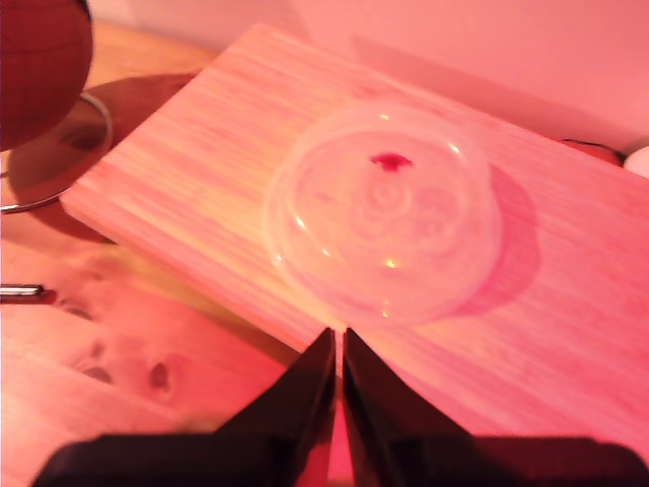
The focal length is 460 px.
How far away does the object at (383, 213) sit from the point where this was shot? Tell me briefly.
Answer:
Depth: 35.7 cm.
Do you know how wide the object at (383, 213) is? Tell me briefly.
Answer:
Close to 18.7 cm.
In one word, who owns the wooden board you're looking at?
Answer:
Unknown
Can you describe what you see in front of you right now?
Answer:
A wooden board lies at an angle on a wooden surface with dark knots, and a round, clear plastic item rests on the board. A dark rounded object and a curved metal ring are at the upper left, and my dark gripper fingers reach in from the bottom. Everything is tinted by pinkish-red light.
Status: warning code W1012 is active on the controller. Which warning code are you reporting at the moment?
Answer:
The active warning code is W1012.
